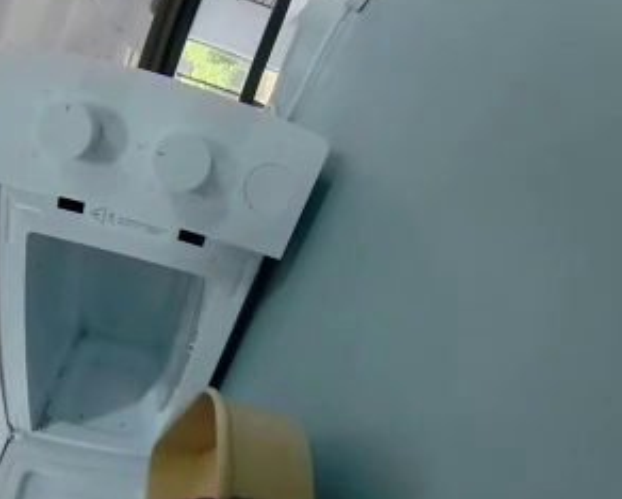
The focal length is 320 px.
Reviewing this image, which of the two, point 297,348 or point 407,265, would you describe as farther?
point 297,348

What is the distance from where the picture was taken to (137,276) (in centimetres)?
50.6

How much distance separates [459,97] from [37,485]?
0.53 m

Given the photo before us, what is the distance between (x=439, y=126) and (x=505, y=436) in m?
0.15

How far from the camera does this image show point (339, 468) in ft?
0.47

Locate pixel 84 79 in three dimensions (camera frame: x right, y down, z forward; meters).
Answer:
(-0.132, -0.117, 0.173)

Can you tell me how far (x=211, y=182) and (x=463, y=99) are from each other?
6.23 inches

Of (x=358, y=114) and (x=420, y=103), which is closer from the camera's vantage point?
(x=420, y=103)

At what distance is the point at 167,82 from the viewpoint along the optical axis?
7.65 inches

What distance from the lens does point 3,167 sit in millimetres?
169

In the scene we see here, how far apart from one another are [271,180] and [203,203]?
51 mm

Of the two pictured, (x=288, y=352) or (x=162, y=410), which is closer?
(x=288, y=352)

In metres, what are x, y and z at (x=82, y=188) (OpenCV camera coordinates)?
(-0.154, -0.052, 0.195)

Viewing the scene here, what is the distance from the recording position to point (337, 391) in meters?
0.17

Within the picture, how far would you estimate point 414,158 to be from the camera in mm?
191

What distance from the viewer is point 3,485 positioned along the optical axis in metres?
0.19

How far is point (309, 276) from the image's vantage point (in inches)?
9.97
